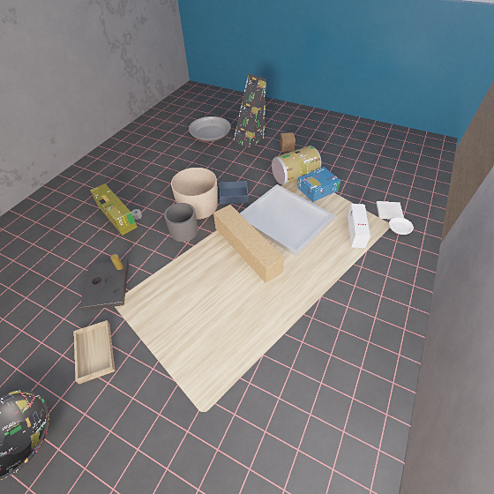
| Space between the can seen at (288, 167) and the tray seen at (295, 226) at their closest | 0.009 m |
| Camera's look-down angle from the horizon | 50 deg |
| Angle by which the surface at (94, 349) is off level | 0 deg |
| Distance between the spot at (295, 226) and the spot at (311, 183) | 0.126 m |
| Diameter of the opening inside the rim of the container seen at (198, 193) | 0.102 m |
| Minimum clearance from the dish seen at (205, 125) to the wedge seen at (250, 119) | 0.021 m |
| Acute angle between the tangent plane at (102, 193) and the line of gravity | 90 deg |
